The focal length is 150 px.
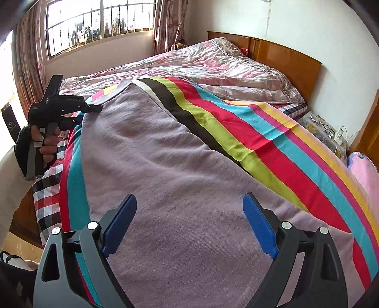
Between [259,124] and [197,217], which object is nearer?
[197,217]

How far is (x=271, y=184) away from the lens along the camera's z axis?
0.665 ft

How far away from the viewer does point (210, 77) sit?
2.675 ft

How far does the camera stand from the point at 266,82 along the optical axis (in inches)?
35.58

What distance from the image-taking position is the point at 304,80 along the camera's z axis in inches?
35.38

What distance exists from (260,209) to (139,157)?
0.596ft

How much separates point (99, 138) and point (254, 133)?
310mm

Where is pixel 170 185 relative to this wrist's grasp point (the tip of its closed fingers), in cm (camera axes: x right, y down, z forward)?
(-2.7, -0.1, 5.2)

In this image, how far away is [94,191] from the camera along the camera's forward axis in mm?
171

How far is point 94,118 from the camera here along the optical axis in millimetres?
270

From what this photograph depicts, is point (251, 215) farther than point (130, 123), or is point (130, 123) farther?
point (130, 123)

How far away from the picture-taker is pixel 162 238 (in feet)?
0.458

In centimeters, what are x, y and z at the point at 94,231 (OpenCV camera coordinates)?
(-5.4, 4.2, 6.1)

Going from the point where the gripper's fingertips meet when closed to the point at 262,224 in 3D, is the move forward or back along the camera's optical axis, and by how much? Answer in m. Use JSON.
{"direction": "back", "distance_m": 0.051}

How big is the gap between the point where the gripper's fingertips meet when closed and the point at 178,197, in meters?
0.047

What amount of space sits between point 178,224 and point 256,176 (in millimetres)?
140

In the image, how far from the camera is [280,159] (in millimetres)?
244

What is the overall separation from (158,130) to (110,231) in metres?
0.207

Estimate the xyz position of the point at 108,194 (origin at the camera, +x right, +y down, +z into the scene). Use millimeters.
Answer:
(-112, 52, 172)

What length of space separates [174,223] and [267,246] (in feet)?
0.358

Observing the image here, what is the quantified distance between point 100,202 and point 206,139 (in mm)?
206

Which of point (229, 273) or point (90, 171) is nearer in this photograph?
point (229, 273)

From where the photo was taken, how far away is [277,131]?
0.994 feet

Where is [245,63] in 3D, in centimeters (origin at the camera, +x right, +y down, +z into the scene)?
(51.4, -87.7, 110.3)

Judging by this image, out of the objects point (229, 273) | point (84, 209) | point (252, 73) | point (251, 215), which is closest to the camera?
point (251, 215)

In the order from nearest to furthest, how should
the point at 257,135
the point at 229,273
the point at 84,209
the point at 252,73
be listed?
1. the point at 229,273
2. the point at 84,209
3. the point at 257,135
4. the point at 252,73

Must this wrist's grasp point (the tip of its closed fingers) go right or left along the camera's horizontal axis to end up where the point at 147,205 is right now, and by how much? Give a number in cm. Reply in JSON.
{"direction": "left", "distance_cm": 5.1}
